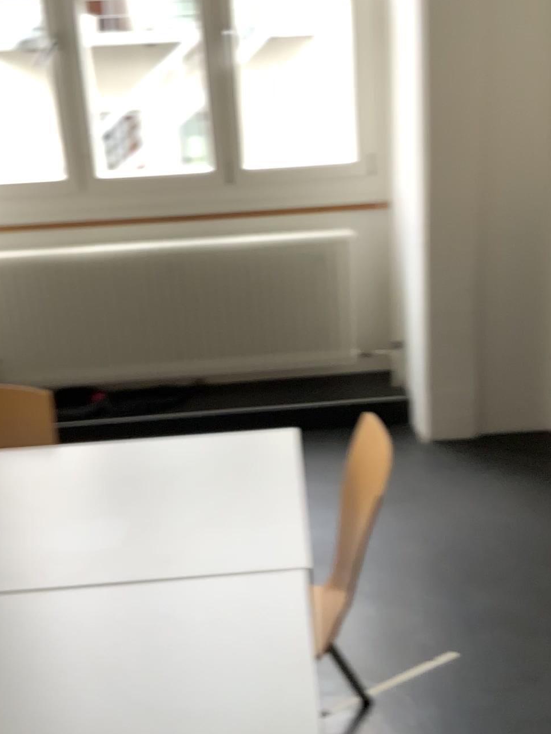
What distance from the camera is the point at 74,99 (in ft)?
12.3

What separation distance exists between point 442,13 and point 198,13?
1.03 metres

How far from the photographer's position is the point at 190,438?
84.8 inches

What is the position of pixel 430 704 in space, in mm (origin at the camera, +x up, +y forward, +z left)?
(-840, 2324, -385)

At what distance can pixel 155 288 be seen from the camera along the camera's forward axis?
3961mm

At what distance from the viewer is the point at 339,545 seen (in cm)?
203

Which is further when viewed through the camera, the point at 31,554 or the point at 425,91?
the point at 425,91

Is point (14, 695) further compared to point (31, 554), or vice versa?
point (31, 554)

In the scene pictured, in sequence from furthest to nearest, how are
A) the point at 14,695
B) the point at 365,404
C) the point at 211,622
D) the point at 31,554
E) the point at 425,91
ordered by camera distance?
the point at 365,404 > the point at 425,91 > the point at 31,554 > the point at 211,622 > the point at 14,695

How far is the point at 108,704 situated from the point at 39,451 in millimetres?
952

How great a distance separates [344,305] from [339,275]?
0.14 metres

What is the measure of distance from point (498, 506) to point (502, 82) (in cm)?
155

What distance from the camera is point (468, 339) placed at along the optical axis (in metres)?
3.68

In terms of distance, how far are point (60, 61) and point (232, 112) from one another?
2.36ft

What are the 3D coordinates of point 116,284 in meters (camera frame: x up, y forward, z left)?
(0.35, 3.94, 0.67)

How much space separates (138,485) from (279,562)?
44 cm

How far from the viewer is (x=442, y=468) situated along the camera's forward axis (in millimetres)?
3577

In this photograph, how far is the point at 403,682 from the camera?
240 centimetres

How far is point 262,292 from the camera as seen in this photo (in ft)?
13.2

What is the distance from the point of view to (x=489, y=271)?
11.8 ft

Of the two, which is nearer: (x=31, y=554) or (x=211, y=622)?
(x=211, y=622)

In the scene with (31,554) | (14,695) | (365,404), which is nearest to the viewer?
(14,695)

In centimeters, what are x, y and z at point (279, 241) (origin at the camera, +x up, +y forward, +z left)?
(54, 394, -2)
